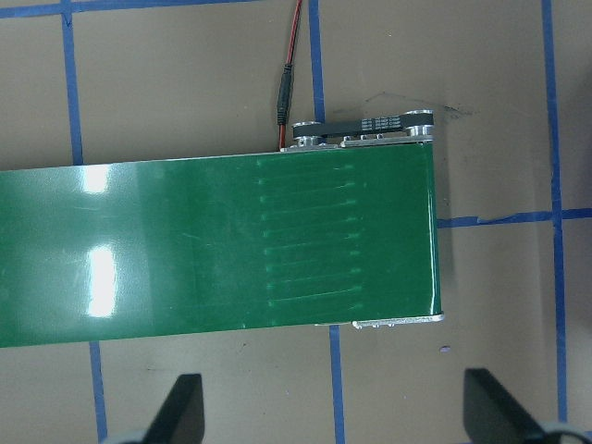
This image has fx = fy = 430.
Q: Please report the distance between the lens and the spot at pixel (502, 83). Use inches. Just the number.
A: 17.1
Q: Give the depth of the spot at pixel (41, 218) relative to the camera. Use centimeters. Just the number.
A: 36.2
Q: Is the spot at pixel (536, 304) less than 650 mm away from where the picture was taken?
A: yes
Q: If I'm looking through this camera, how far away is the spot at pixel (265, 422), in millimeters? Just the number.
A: 443
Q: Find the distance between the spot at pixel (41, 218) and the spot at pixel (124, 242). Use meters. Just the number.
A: 0.073
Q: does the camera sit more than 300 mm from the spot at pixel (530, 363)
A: yes
